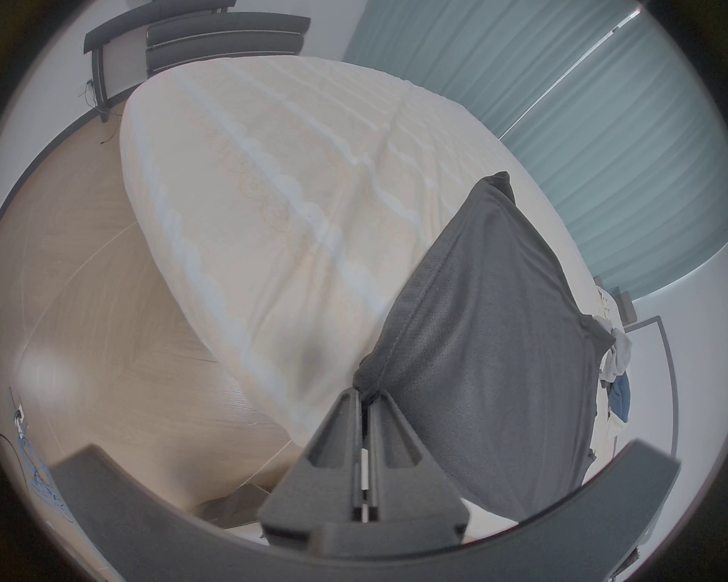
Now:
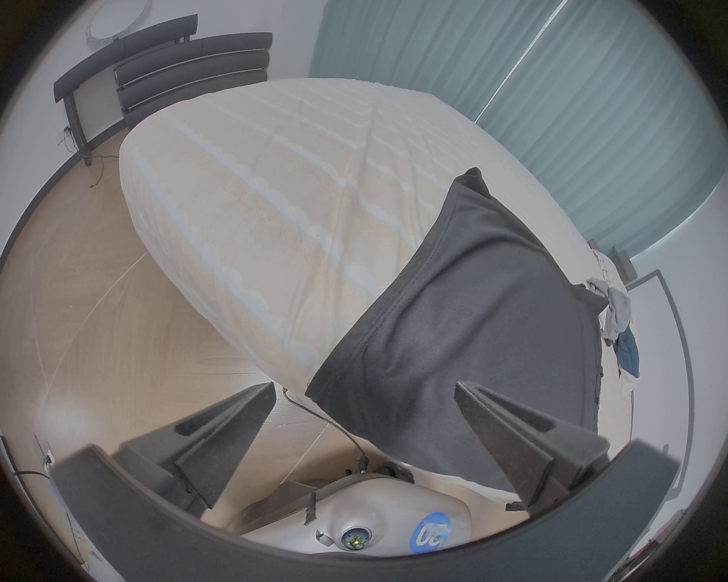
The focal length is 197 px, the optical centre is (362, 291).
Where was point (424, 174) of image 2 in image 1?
[449, 173]
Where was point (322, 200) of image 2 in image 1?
[326, 175]
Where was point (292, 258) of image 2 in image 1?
[271, 240]
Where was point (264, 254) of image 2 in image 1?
[234, 229]
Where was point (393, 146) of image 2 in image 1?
[418, 138]
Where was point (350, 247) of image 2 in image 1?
[351, 238]
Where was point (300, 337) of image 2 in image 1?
[263, 352]
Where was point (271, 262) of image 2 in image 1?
[241, 241]
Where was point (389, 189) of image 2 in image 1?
[409, 180]
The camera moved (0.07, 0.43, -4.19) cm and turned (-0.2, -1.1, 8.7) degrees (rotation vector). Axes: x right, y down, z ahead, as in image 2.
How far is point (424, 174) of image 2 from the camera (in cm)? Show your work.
In image 1: (449, 173)
Lens distortion: too large to triangulate
Depth ~ 26.5 cm
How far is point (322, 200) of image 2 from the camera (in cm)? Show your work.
In image 1: (326, 175)
Lens distortion: too large to triangulate
Depth ~ 17.5 cm
